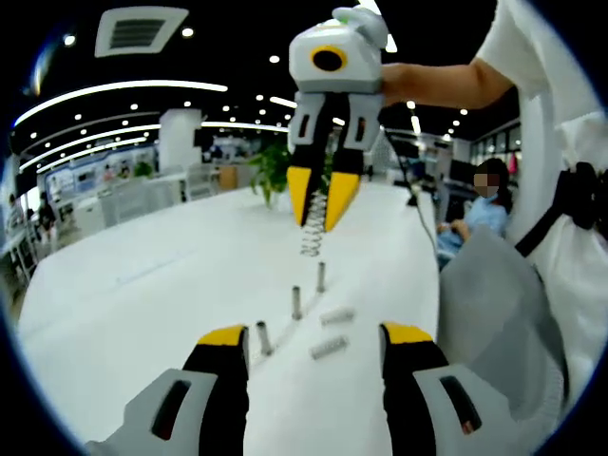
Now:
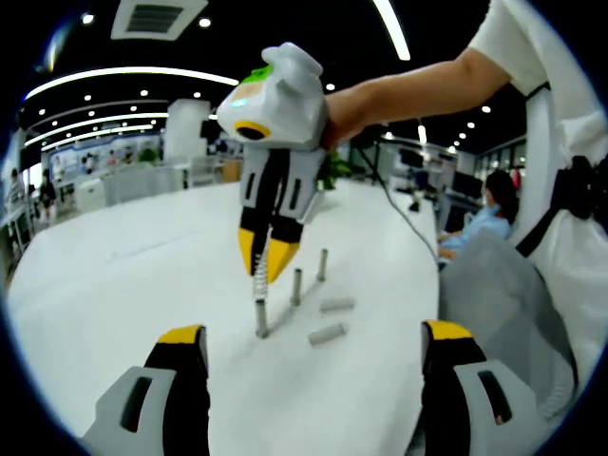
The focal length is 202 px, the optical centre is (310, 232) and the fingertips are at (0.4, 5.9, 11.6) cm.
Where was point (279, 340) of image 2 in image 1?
[283, 356]
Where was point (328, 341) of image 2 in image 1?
[330, 354]
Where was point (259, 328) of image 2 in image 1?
[263, 347]
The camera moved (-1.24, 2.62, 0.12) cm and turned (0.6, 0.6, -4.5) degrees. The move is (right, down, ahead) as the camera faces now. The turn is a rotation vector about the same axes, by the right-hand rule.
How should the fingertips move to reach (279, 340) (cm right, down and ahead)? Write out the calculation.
In image 1: (283, 356)
Lens distortion: too large to triangulate
Depth by eye ≈ 21.8 cm
Right of the camera ≈ -3.7 cm
Down from the camera ≈ 13.1 cm
Offset = (right, down, depth) − fingertips = (-3.7, 13.1, 21.8) − (0.4, 5.9, 11.6) = (-4.1, 7.2, 10.2) cm
Between the fingers? no
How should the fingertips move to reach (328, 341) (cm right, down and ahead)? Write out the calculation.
In image 1: (330, 354)
Lens distortion: too large to triangulate
Depth by eye ≈ 22.4 cm
Right of the camera ≈ 2.3 cm
Down from the camera ≈ 13.6 cm
Offset = (right, down, depth) − fingertips = (2.3, 13.6, 22.4) − (0.4, 5.9, 11.6) = (1.9, 7.7, 10.8) cm
Between the fingers? no
